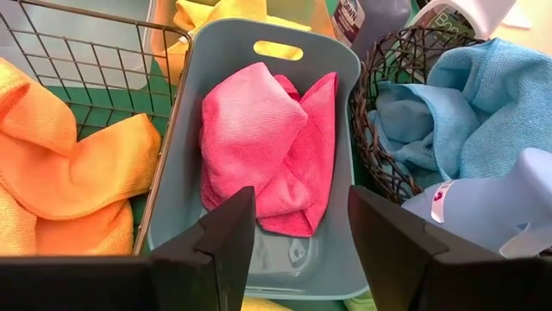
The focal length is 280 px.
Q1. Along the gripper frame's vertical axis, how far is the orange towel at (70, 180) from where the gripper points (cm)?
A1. Move the gripper 6.6 cm down.

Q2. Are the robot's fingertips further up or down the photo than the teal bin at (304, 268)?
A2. The robot's fingertips are further up in the photo.

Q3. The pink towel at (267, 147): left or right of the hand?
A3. left

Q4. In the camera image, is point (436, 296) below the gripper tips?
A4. Yes.

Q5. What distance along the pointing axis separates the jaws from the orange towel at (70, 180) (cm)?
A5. Around 15.9 cm to go.

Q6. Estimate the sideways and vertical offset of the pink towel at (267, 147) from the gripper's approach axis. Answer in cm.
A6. Go 1.8 cm left and 3.1 cm down.

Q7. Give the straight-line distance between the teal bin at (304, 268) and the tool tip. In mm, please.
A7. It measures 233 mm.

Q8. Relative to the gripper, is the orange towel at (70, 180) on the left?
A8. Yes

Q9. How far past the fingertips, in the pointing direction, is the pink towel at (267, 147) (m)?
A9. Roughly 0.163 m.

